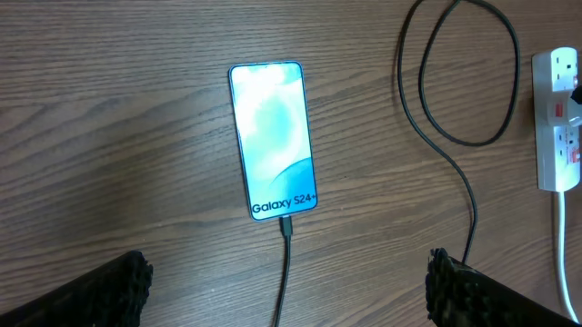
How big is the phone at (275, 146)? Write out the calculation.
Actual size ≈ 15.6 cm
Edge pixels: (264, 64), (285, 214)
Apparent size = √((285 - 264)² + (214 - 64)²) = 151 px
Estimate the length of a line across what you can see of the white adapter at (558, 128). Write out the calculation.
Actual size ≈ 20.5 cm
Edge pixels: (555, 49), (562, 191)
Apparent size = √((562 - 555)² + (191 - 49)²) = 142 px
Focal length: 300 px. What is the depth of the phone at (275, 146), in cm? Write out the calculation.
Distance = focal length · actual size / apparent size = 300 · 15.6 / 151 = 31.0 cm
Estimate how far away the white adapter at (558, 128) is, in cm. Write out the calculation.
Distance = focal length · actual size / apparent size = 300 · 20.5 / 142 = 43.3 cm
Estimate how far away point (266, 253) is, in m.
0.32
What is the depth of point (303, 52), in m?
0.31
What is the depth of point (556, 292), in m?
0.49
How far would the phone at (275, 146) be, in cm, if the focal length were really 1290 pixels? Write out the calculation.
Distance = focal length · actual size / apparent size = 1290 · 15.6 / 151 = 133.3 cm
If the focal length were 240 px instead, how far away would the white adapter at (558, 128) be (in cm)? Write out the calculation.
Distance = focal length · actual size / apparent size = 240 · 20.5 / 142 = 34.6 cm
